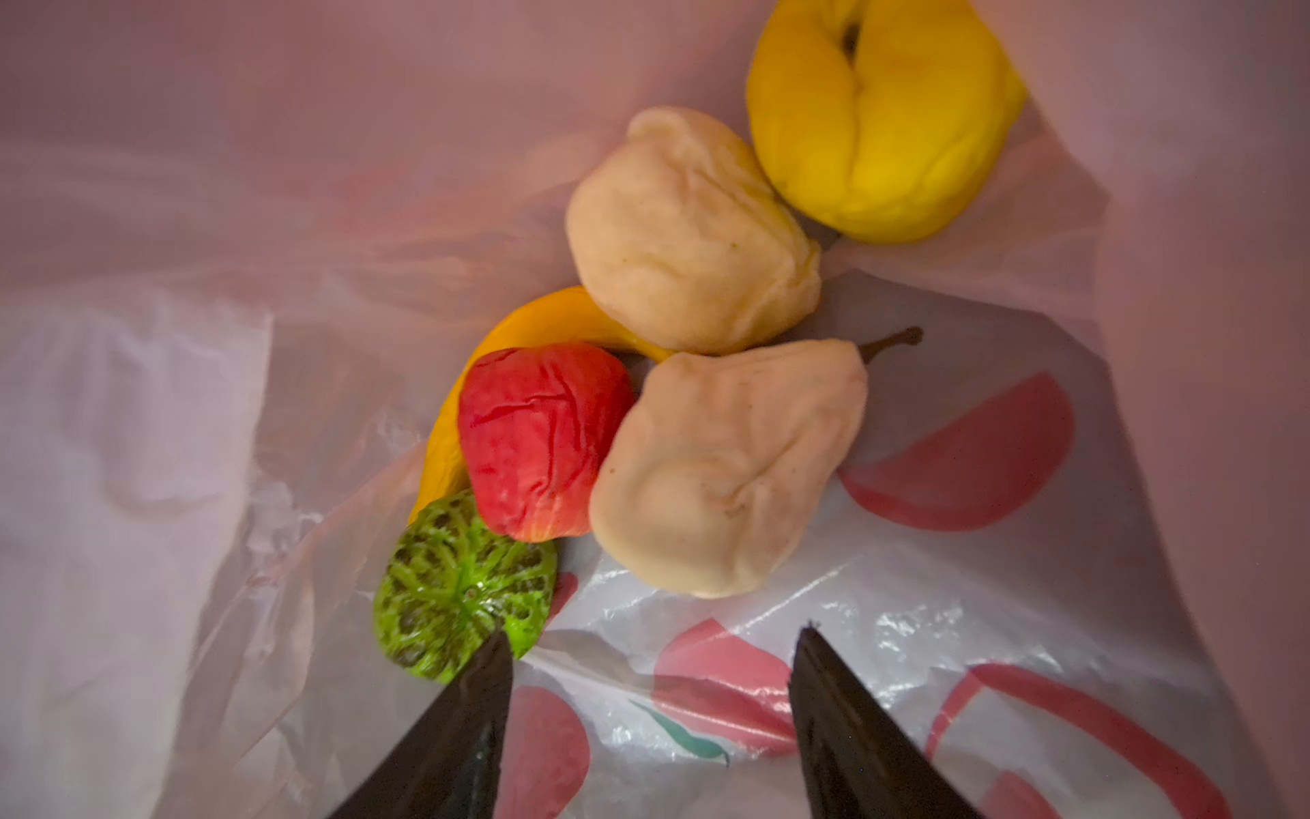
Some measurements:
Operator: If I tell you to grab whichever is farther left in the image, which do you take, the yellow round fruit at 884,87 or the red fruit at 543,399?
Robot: the red fruit
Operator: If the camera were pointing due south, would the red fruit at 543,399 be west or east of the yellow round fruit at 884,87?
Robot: east
